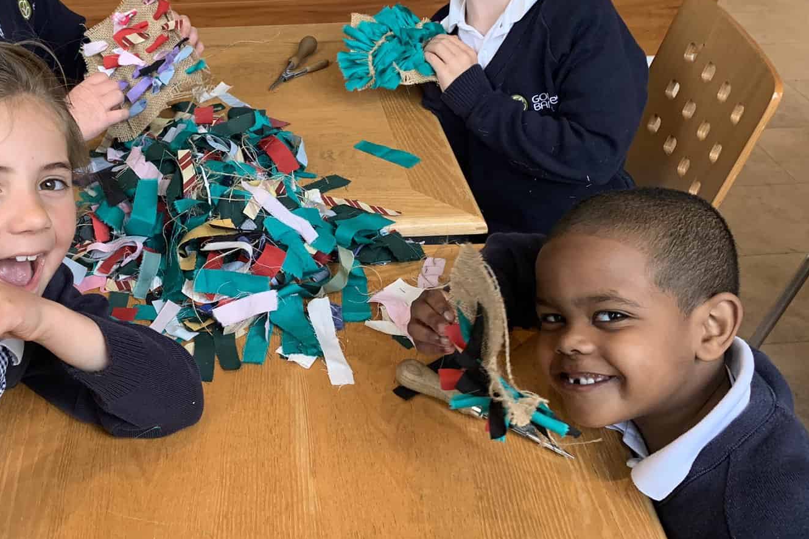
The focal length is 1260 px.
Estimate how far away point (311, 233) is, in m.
1.523
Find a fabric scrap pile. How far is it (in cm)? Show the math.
Pixel: (229, 236)
Endpoints: (95, 179), (366, 294)
Size in pixels = √((366 − 95)² + (294 − 179)²) = 294 px
True size ≈ 35.8 cm
Depth = focal length × true size ÷ size in pixels = 1260 × 35.8 ÷ 294 = 153.4 cm
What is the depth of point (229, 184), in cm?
156.8
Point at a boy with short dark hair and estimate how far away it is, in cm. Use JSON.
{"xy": [521, 32], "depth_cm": 183.5}
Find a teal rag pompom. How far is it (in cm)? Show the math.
Pixel: (386, 48)
Endpoints: (343, 73), (436, 22)
Size in pixels = √((436 − 343)² + (73 − 22)²) = 106 px
True size ≈ 15.4 cm
Depth = focal length × true size ÷ size in pixels = 1260 × 15.4 ÷ 106 = 183.1 cm
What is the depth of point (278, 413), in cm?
131.4
